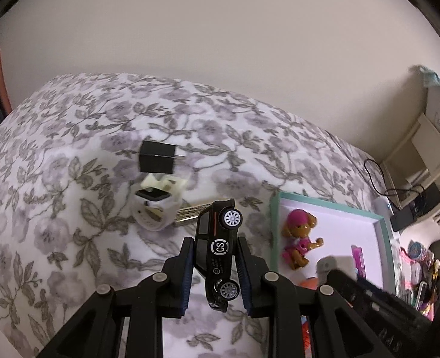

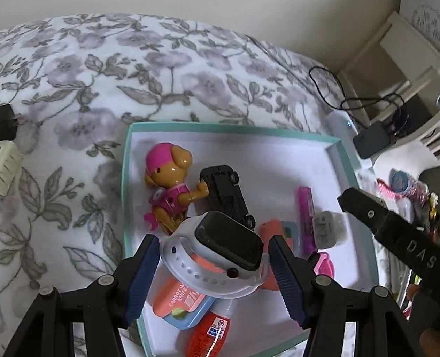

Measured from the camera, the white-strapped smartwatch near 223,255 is nine centimetres away.
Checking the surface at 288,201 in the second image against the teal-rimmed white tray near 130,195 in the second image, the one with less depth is the teal-rimmed white tray near 130,195 in the second image.
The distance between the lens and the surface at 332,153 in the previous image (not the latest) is forty-one centimetres.
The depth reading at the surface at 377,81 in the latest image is fifty centimetres.
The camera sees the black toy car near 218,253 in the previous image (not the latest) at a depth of ten centimetres.
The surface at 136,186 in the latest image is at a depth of nineteen centimetres.
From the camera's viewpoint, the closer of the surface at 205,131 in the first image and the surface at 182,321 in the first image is the surface at 182,321 in the first image.
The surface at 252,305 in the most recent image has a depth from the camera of eighteen centimetres.
